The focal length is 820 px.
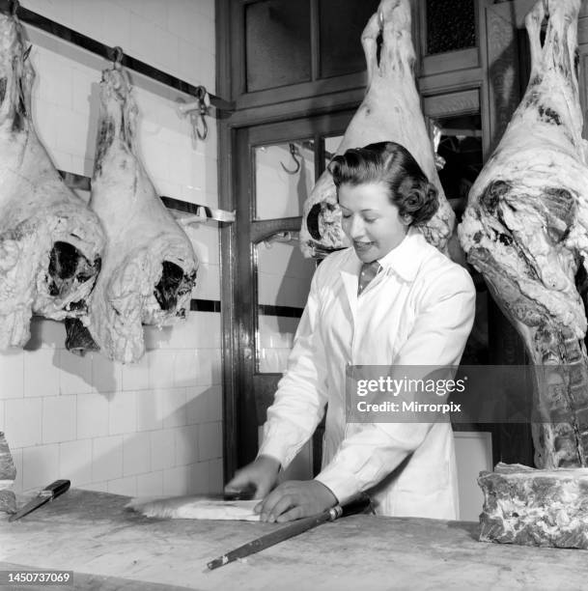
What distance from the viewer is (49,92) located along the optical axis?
3320 millimetres

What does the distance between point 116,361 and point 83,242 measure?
588 millimetres

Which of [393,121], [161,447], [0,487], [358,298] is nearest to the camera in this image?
[0,487]

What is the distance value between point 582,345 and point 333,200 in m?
1.02

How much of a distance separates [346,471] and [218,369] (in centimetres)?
225

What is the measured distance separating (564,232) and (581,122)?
1.85 feet

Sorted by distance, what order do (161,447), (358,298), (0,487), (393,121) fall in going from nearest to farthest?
(0,487) → (358,298) → (393,121) → (161,447)

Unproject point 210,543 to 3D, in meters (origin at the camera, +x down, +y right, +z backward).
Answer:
(0.49, -0.17, -1.61)

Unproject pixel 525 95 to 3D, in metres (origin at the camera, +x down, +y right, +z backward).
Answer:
(-0.73, 0.85, -2.98)

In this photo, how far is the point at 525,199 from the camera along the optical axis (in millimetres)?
2588

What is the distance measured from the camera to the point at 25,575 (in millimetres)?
1447

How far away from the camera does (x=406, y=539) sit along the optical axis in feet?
5.23

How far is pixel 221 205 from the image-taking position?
425 centimetres

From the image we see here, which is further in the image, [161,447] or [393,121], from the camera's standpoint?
[161,447]

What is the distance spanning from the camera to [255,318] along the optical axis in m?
4.20

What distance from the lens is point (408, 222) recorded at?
243 centimetres

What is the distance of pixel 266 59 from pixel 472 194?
1.85 m

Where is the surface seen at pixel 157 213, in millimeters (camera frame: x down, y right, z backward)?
(-329, -549, -3287)

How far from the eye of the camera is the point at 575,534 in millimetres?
1518

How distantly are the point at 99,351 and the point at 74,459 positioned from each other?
1.59ft

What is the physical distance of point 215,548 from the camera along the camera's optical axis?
1.57 metres

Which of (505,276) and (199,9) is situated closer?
(505,276)
